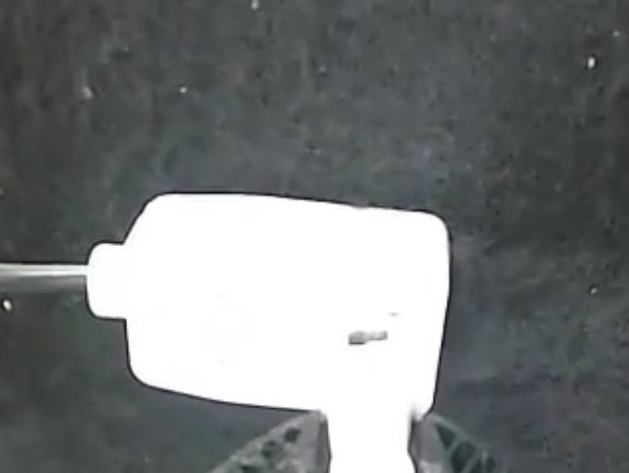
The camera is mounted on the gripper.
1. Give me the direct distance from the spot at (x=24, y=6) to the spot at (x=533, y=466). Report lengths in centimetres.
About 11.7 cm.
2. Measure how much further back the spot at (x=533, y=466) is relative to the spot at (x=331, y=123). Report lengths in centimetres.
About 3.1 cm.
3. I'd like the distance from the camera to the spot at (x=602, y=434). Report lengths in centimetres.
About 16.2 cm.
